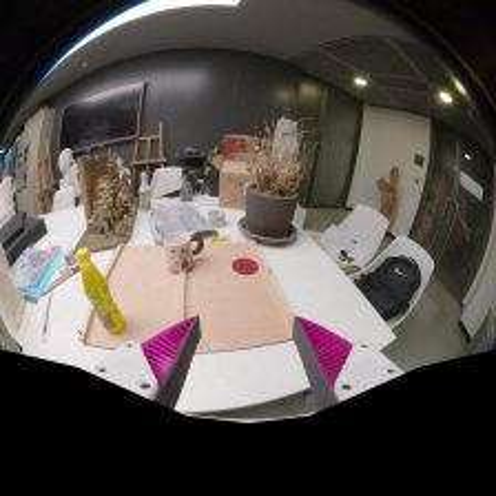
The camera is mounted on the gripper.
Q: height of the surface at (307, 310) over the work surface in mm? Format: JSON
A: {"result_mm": 0}
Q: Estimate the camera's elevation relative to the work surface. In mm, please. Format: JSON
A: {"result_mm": 409}
